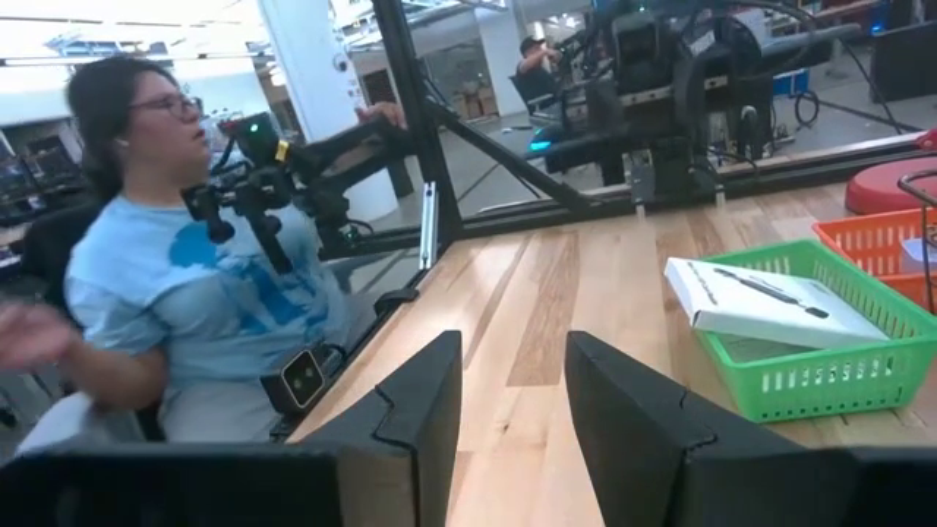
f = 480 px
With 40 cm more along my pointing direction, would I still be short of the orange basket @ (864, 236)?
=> No
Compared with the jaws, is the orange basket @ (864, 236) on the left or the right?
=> Right
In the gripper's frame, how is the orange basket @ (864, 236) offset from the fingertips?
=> Right 32.2 cm, down 6.0 cm, forward 28.6 cm
